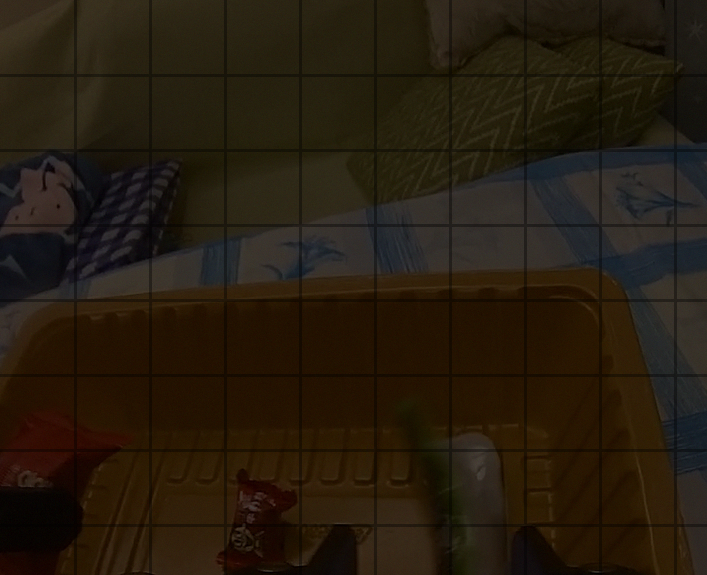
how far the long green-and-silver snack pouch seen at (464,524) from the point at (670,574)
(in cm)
8.6 cm
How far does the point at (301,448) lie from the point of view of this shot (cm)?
27.3 cm
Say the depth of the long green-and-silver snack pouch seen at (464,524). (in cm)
21.1 cm
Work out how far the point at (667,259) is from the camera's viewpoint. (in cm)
32.8 cm
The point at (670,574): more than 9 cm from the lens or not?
yep
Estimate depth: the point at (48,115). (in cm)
109.5 cm
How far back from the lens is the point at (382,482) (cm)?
25.3 cm
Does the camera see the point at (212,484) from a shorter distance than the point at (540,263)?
yep
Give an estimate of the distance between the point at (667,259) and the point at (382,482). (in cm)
20.9 cm
